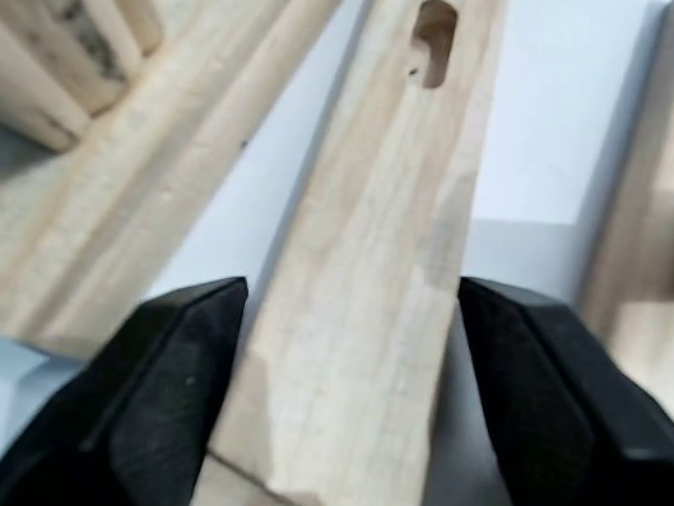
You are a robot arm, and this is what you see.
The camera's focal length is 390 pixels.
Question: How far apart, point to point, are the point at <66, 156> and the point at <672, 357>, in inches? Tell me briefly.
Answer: Estimated: 5.8 inches.

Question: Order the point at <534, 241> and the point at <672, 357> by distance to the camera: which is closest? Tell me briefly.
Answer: The point at <672, 357> is the nearer one.

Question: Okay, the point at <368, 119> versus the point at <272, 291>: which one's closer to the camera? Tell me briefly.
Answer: The point at <272, 291> is closer.

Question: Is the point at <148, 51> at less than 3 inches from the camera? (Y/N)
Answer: N

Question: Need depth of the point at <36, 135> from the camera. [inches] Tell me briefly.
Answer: I'd estimate 3.7 inches.

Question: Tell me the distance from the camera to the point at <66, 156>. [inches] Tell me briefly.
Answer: It's roughly 4.0 inches from the lens.

